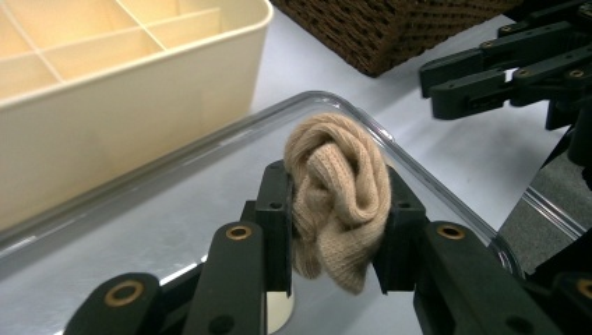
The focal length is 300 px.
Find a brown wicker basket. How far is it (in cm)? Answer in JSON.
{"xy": [377, 31], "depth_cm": 25.8}
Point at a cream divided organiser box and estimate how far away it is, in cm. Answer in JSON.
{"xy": [129, 73], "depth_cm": 13.1}
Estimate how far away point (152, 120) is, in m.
0.16
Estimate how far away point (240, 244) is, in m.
0.07
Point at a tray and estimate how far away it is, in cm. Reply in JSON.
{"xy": [140, 225], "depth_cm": 16.6}
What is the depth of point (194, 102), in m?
0.17
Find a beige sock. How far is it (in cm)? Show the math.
Location: (334, 162)
Edges: (332, 113), (346, 289)
Span in pixels = sqrt((346 - 332)^2 + (289 - 113)^2) = 177 px
True span: about 5.1 cm
Distance = focal length * true span / span in pixels = 300 * 5.1 / 177 = 8.6 cm
